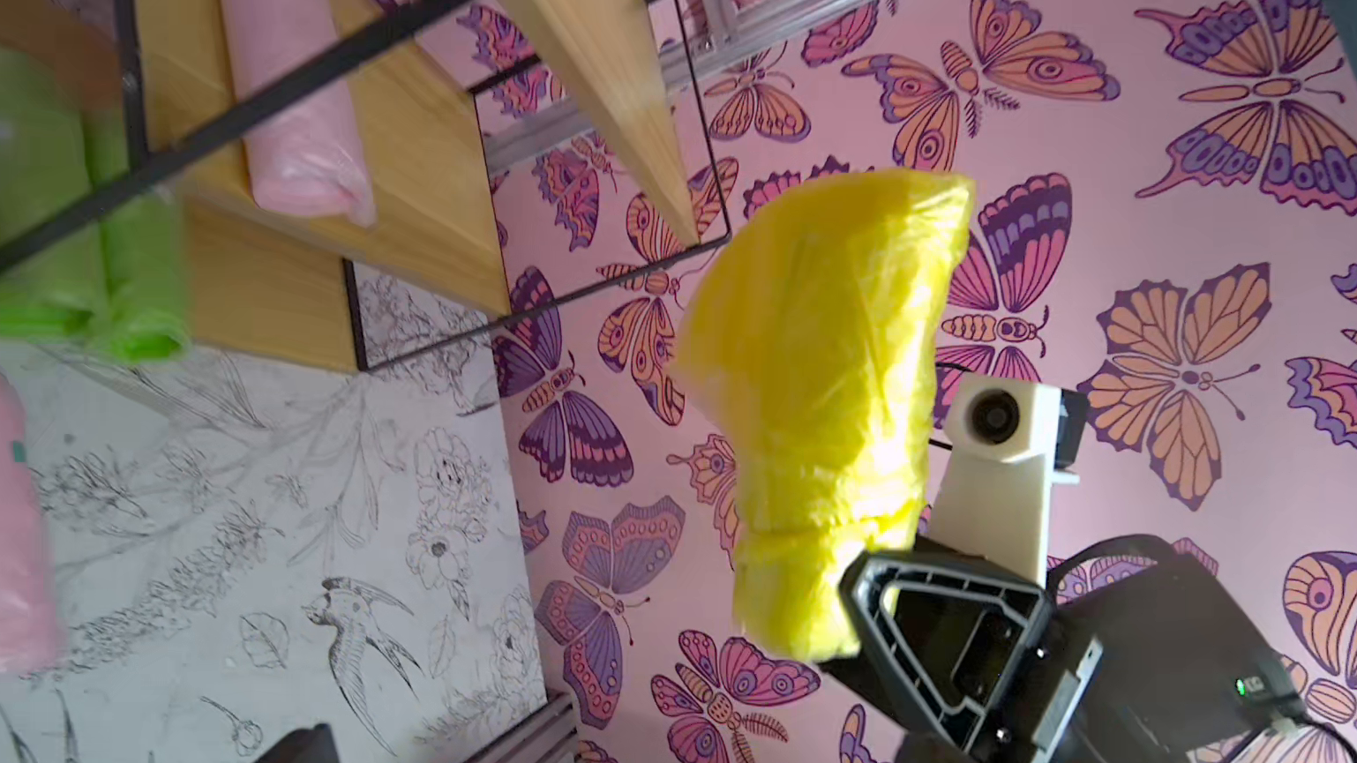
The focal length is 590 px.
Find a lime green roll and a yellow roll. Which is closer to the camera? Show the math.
Lime green roll: at (146, 332), depth ≈ 34.8 cm
Yellow roll: at (804, 365), depth ≈ 17.2 cm
Comparison: 17.2 < 34.8
Closer: yellow roll
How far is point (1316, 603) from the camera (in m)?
0.539
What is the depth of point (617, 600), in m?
0.788
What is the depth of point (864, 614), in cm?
18.8
